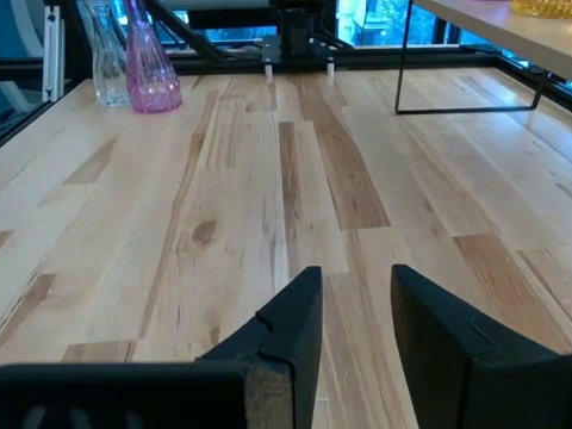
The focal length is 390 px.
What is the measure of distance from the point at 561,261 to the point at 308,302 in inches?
10.98

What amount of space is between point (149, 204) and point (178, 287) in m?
0.117

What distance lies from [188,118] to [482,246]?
39.6cm

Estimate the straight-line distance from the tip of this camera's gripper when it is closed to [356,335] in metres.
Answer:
0.137

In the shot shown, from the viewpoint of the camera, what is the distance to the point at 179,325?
247mm

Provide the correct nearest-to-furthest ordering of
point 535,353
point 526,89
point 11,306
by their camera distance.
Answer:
1. point 535,353
2. point 11,306
3. point 526,89

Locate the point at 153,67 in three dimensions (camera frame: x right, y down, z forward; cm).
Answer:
(-17.4, -19.4, 52.6)

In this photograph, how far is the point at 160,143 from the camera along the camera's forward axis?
0.466 meters

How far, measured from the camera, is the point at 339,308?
0.250m

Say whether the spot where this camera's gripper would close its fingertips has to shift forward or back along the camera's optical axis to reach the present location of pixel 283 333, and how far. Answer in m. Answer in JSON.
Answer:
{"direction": "back", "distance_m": 0.040}

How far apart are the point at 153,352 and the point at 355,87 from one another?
511mm

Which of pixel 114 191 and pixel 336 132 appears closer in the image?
pixel 114 191

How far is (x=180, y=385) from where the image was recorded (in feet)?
0.118

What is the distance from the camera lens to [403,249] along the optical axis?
293 mm

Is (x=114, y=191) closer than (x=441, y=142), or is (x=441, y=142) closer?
(x=114, y=191)

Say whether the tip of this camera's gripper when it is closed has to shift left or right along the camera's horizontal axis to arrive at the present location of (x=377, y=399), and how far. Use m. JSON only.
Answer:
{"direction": "right", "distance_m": 0.028}

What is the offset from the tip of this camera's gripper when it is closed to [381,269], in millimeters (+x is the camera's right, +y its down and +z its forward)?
(50, 21, 169)

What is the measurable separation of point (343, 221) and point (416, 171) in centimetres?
11.8

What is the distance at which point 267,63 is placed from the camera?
66.1 centimetres

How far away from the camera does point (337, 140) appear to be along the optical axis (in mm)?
456

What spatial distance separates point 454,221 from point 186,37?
0.545 meters

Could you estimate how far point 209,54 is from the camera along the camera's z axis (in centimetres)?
67.5

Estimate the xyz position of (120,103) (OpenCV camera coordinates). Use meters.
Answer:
(-0.236, -0.160, 0.577)

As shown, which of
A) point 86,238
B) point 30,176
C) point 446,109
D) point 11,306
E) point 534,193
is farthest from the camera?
point 446,109

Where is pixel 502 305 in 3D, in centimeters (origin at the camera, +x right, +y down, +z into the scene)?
(14.3, 6.0, 24.2)

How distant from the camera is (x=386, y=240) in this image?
0.997 ft

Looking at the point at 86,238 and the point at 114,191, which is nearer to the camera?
the point at 86,238
